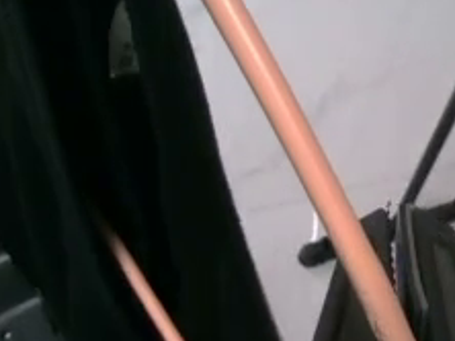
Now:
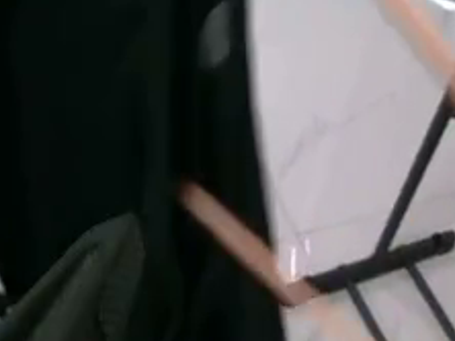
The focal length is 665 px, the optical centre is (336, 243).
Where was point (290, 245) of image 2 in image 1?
[309, 206]
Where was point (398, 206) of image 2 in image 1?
[421, 167]
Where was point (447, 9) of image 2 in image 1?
out of view
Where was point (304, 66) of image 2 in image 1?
[331, 25]
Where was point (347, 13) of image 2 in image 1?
out of view
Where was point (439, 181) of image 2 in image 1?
out of view
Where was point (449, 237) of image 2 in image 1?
out of view
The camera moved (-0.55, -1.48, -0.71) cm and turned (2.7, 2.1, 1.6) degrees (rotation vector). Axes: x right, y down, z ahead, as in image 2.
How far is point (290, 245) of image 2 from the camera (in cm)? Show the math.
Same point in image 1: (309, 206)
Lens distortion: small
With the camera's turn undone = (309, 206) rotated by (-2.7, -2.1, -1.6) degrees = (284, 238)
Shift in y = 238 - 245 = -7 px, too small to triangulate
Depth by eye ~ 134.8 cm
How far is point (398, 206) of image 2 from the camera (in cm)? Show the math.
Same point in image 1: (421, 167)
Lens distortion: small
With the camera's turn undone = (421, 167) rotated by (-2.7, -2.1, -1.6) degrees = (394, 197)
Shift in y = 197 - 206 = -9 px, too small to triangulate
Depth by eye ~ 117.5 cm
